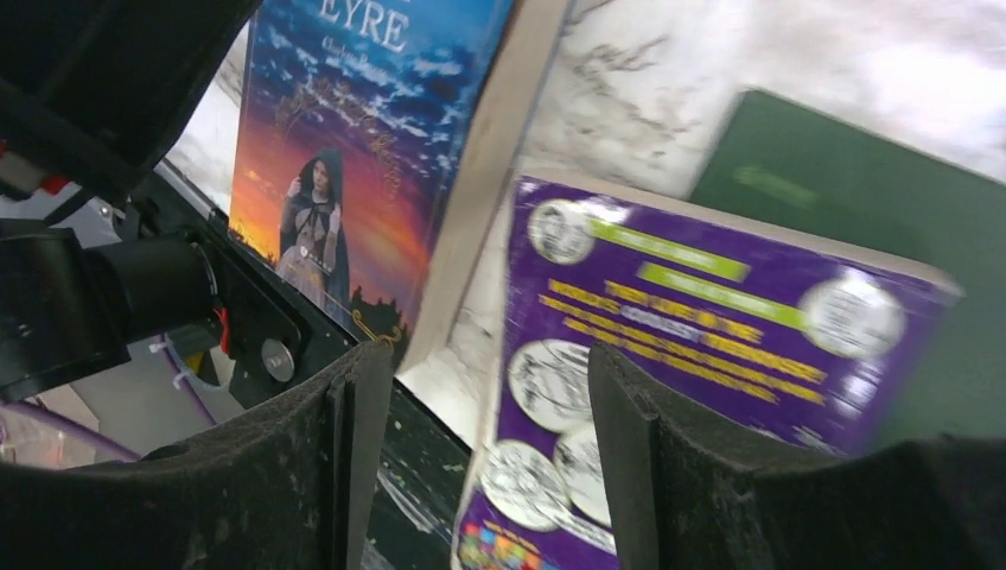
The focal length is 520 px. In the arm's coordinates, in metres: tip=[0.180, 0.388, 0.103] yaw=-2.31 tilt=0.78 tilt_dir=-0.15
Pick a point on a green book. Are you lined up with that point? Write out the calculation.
Green book: at (801, 172)
Going straight down, the gripper lands at: (556, 310)
Gap right in the image ≈ 0.074 m
Gap up in the image ≈ 0.050 m
Image right, in the arm's axes = (cos(yaw), sin(yaw)) = (cos(-2.31), sin(-2.31)) = (-0.674, -0.739)
Image up, in the arm's axes = (-sin(yaw), cos(yaw)) = (0.739, -0.674)
Move = gap right × image right + gap up × image up = 0.074 × (-0.674, -0.739) + 0.050 × (0.739, -0.674) = (-0.013, -0.088) m
Goal = tip + move = (0.180, 0.388) + (-0.013, -0.088) = (0.167, 0.300) m
Distance to move = √((-0.013)² + (-0.088)²) = 0.089 m
Lined up (within 0.02 m)? 0.089 ≥ 0.02, so no
